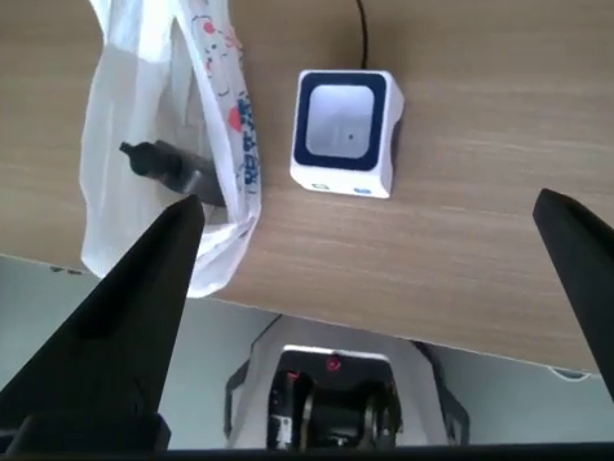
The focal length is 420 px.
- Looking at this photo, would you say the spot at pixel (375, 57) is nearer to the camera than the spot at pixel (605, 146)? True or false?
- False
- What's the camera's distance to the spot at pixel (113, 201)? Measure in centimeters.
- 49.6 cm
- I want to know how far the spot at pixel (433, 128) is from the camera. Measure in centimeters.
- 43.2 cm
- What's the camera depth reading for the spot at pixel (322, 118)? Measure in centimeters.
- 40.4 cm
